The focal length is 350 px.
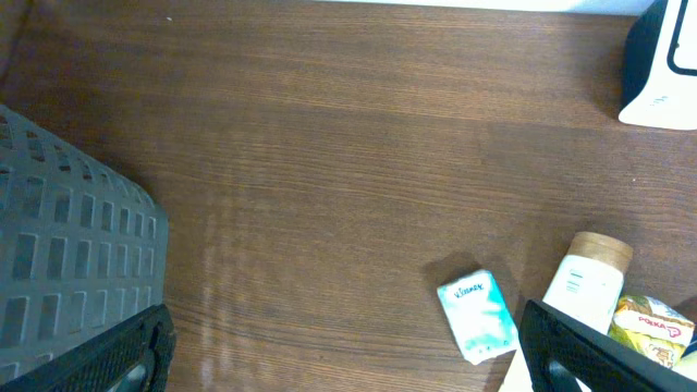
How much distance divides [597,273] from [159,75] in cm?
53.8

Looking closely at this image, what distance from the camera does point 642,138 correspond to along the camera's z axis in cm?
38.5

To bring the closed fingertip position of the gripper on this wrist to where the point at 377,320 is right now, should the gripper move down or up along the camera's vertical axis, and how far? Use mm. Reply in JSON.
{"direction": "down", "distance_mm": 94}

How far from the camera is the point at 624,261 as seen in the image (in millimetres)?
321

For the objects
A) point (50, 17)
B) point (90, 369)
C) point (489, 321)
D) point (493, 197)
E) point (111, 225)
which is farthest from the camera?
point (50, 17)

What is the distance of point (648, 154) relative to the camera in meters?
0.381

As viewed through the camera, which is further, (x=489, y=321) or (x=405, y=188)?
(x=405, y=188)

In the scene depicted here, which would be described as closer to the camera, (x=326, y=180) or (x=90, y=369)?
(x=90, y=369)

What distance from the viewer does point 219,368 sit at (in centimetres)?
36.8

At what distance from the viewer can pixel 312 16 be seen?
452mm

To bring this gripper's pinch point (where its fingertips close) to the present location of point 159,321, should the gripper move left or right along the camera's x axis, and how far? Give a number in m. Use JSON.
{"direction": "left", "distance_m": 0.047}

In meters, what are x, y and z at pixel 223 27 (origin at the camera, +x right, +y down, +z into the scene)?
(-0.165, -0.222, 0.460)

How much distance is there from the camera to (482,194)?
386 mm

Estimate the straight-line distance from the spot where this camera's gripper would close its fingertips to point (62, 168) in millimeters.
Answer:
254

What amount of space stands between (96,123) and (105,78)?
2.47 inches

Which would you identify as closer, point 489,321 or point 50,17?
point 489,321

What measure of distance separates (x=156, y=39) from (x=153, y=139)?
14.3cm

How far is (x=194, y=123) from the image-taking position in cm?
43.3

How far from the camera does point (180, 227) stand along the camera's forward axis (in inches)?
15.95

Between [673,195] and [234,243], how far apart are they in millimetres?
475

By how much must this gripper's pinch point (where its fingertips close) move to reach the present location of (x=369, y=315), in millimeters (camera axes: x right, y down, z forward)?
(22, 89, 273)

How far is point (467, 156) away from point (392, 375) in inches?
9.67

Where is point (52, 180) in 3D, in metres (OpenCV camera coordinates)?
(-0.196, -0.011, 0.231)

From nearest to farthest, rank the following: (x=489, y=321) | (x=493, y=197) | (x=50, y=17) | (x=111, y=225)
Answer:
(x=111, y=225) → (x=489, y=321) → (x=493, y=197) → (x=50, y=17)

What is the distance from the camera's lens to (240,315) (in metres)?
0.378

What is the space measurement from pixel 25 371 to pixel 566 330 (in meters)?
0.283

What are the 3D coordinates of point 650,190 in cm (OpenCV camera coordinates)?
(32.0, -0.8, 37.2)
